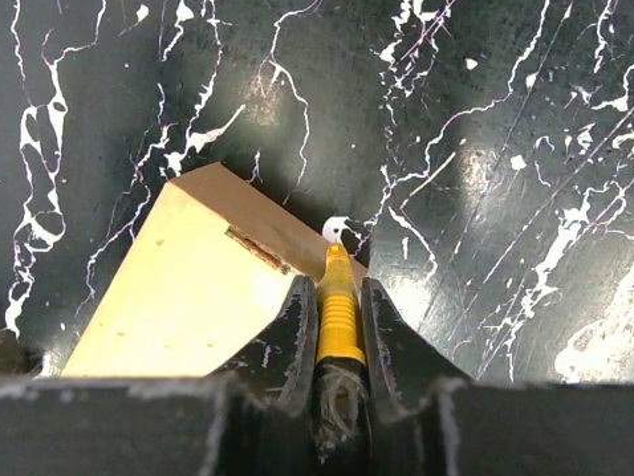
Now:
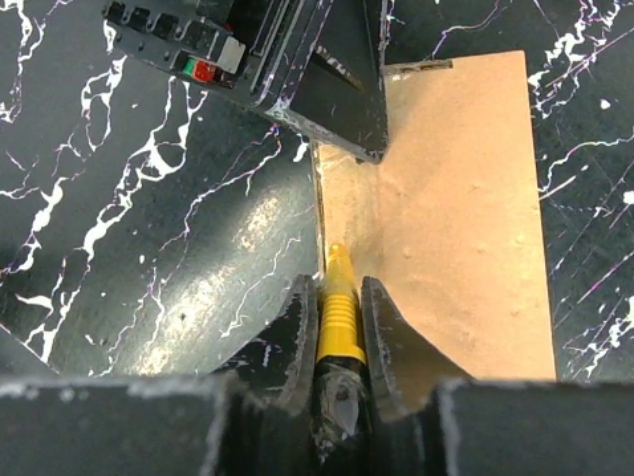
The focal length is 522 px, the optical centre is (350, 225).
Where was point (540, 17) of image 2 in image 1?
out of view
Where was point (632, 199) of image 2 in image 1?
[520, 164]
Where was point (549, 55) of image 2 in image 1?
[398, 20]
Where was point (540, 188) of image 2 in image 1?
[420, 175]
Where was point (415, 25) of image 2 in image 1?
[244, 24]
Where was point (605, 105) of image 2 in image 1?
[471, 65]
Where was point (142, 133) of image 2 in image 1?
[16, 207]
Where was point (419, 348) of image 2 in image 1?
on the gripper
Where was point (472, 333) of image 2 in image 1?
hidden
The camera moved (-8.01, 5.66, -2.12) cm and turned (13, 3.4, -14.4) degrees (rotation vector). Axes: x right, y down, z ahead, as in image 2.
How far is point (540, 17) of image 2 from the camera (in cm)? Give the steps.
In image 1: out of view, so can't triangulate
Depth by eye ≈ 26.6 cm
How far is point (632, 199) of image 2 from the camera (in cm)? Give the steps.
In image 1: (520, 164)
Lens distortion: small
Without the rotation = (520, 164) rotated by (-13, -3.4, 14.4) degrees = (483, 322)
Parallax in x = 483 - 632 = -149 px
Pixels from centre = 483 - 350 = 133 px
Depth = (focal length · move right - pixels from centre · move ahead) / parallax = (522 · (-8.01) - 133 · (-2.12)) / (-149) = (-4181.22 - (-281.96)) / (-149) = -3899.26 / (-149) = 26.2 cm
